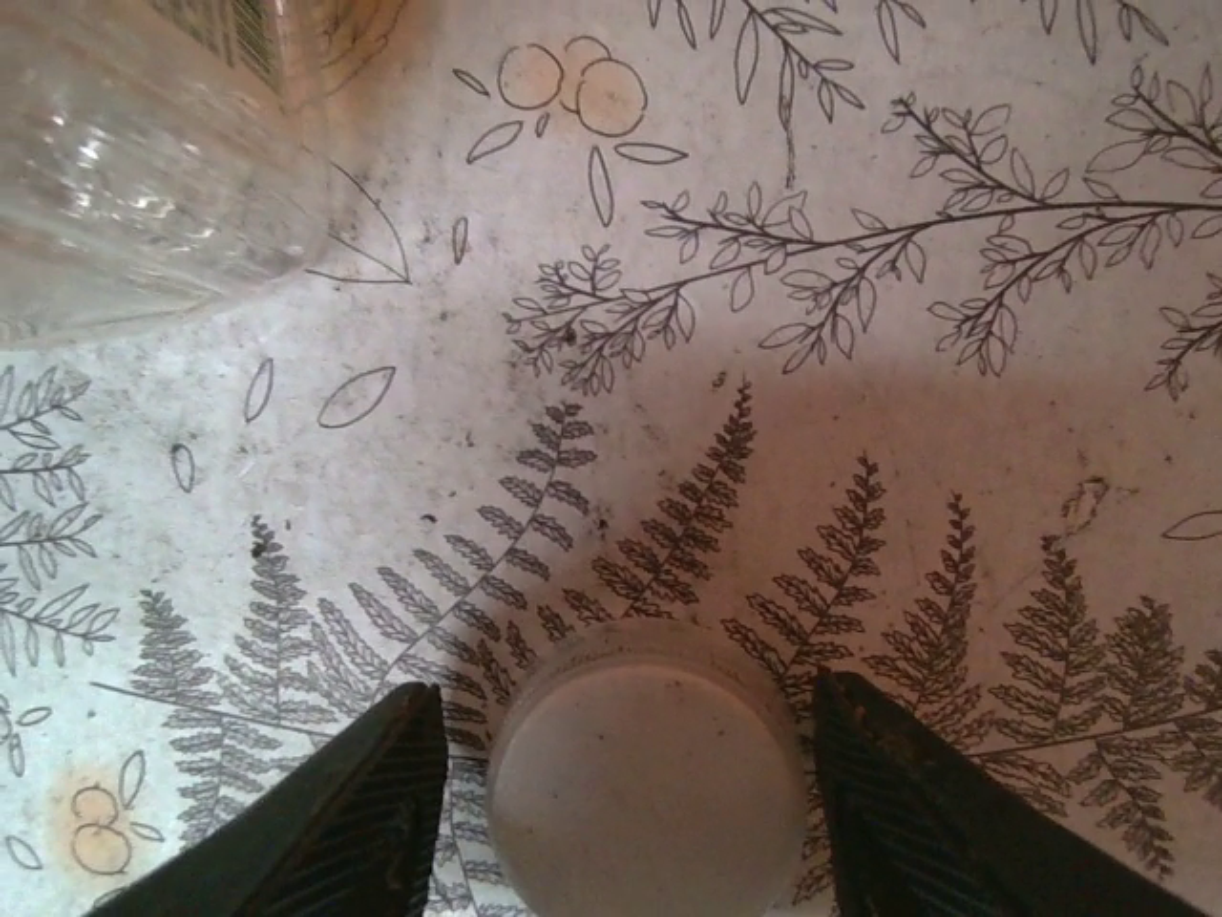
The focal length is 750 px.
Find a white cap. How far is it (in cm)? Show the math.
Position in the image: (648, 805)
Opposite edges: (489, 768), (802, 768)
Apparent span = 802 - 489 = 313 px
Actual span ≈ 3.7 cm
Distance from the camera = focal length × actual span / apparent span = 750 × 3.7 / 313 = 8.9 cm
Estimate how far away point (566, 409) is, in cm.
9.6
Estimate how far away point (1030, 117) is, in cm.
8.9
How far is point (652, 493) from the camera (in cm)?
9.6
